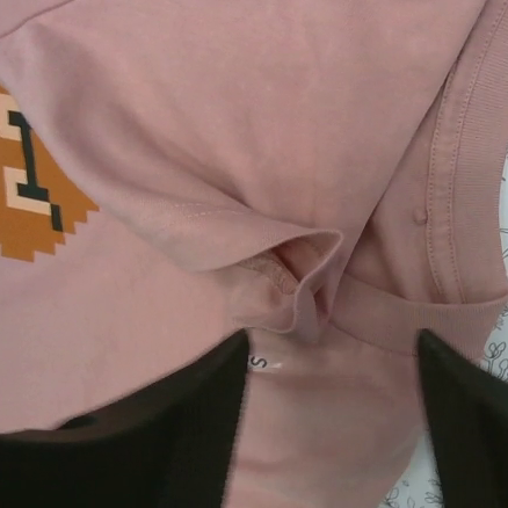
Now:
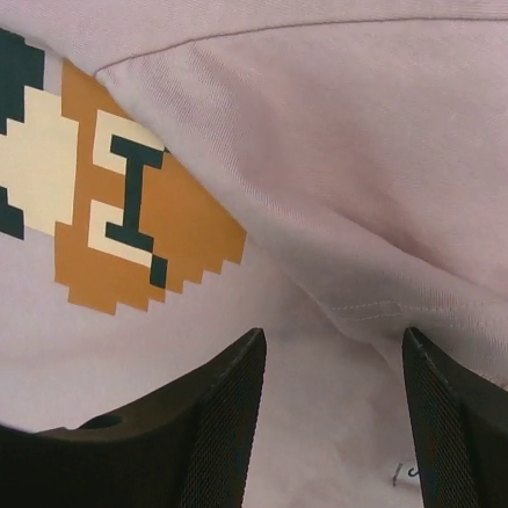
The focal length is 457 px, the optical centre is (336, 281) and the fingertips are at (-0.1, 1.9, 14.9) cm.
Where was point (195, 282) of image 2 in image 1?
[82, 222]
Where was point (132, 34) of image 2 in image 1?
out of view
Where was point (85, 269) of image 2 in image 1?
[8, 226]
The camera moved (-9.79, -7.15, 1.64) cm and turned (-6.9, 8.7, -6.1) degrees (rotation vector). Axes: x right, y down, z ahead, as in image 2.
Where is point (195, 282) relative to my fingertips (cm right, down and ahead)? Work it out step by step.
In image 1: (82, 222)
Lens distortion: small
Without the rotation = (82, 222) rotated by (6.9, -8.7, 6.1) degrees = (-15, 121)
Disparity in x = -15 − 195 = -210 px
Pixels from centre = -15 − 336 = -351 px
Depth = (focal length × move right − pixels from centre × move ahead) ÷ disparity = (457 × (-9.79) − (-351) × 1.64) ÷ (-210) = (-4474.03 − (-575.64)) ÷ (-210) = -3898.39 ÷ (-210) = 18.6 cm
Right of the camera = (x − centre x) × depth ÷ focal length = (195 − 336) × 18.6 ÷ 457 = -5.7 cm
Down from the camera = (y − centre y) × depth ÷ focal length = (282 − 281) × 18.6 ÷ 457 = 0.0 cm
Offset = (right, down, depth) − fingertips = (-5.7, 0.0, 18.6) − (-0.1, 1.9, 14.9) = (-5.6, -1.9, 3.7) cm
If I closed now, would that point be between the fingertips? no
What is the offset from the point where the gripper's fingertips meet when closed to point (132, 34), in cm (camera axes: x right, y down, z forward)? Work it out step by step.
In image 1: out of view, so can't triangulate
Depth by eye ≈ 15.1 cm
Right of the camera ≈ -6.8 cm
Down from the camera ≈ -8.3 cm
Offset = (right, down, depth) − fingertips = (-6.8, -8.3, 15.1) − (-0.1, 1.9, 14.9) = (-6.7, -10.2, 0.2) cm
If I closed now, would that point be between the fingertips? no
